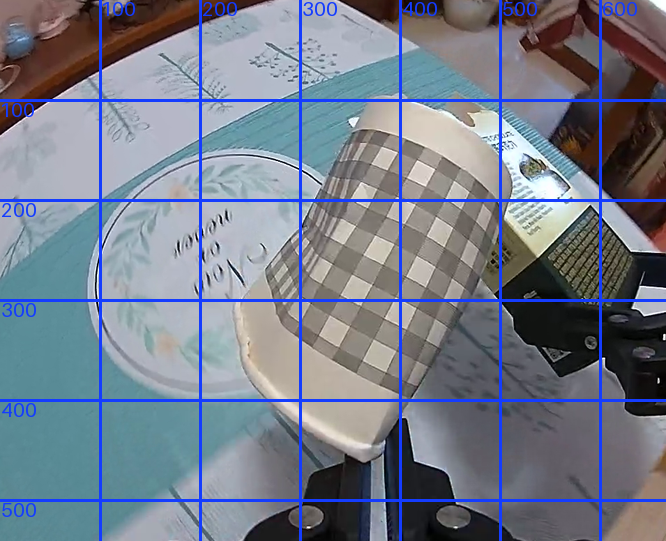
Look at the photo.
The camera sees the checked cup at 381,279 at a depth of 100 mm.
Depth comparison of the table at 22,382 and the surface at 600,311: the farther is the table at 22,382.
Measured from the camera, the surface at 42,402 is 238 mm away.
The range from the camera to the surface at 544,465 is 231 mm.
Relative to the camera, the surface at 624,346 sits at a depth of 114 mm.
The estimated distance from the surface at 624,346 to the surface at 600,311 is 21 mm.
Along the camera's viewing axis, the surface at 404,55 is 438 mm out.
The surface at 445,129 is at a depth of 104 mm.
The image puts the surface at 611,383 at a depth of 259 mm.
